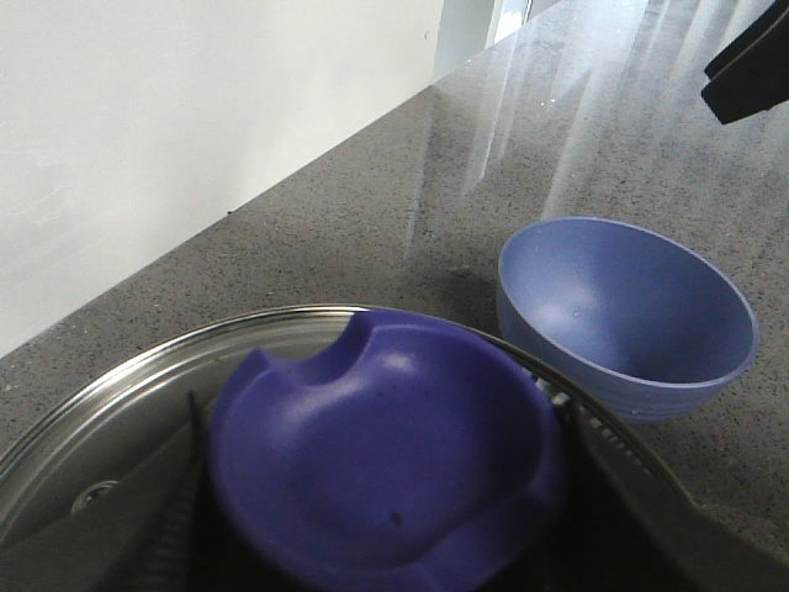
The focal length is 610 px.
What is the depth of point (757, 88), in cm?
26.3
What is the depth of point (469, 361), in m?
0.116
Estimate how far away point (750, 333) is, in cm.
32.7
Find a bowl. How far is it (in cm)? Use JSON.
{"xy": [628, 315], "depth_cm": 41.6}
